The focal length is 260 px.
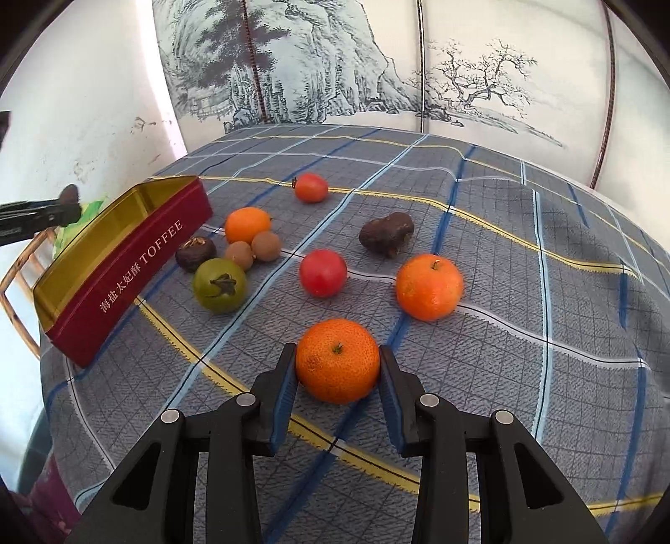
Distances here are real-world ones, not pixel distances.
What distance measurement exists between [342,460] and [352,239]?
0.540 ft

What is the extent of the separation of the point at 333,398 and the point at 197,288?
0.363 ft

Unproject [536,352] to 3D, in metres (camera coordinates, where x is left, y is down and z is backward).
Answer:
(-0.129, 0.044, -0.124)

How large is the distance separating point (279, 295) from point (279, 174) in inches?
8.91

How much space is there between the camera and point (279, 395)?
0.083m

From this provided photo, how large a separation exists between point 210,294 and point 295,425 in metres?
0.094

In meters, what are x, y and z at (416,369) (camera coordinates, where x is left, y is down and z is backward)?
(-0.044, 0.047, -0.131)

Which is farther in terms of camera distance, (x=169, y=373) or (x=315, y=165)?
(x=315, y=165)

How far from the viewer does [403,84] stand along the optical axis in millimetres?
492

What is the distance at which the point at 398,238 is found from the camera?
0.574ft

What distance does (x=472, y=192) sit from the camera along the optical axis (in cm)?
25.7

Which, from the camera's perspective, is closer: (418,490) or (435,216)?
(418,490)

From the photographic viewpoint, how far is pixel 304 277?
0.530 ft

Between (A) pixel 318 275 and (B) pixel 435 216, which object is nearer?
(A) pixel 318 275

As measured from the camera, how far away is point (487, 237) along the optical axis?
0.663 ft

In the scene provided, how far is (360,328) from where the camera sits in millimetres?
116

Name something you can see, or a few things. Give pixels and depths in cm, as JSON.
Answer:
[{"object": "red tomato", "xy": [323, 273], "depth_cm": 15.7}, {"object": "lumpy brown fruit", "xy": [386, 234], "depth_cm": 17.5}, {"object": "plaid cloth", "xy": [544, 334], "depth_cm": 13.2}, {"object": "green tomato", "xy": [220, 285], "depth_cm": 14.9}]

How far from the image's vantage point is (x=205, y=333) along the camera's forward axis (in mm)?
159
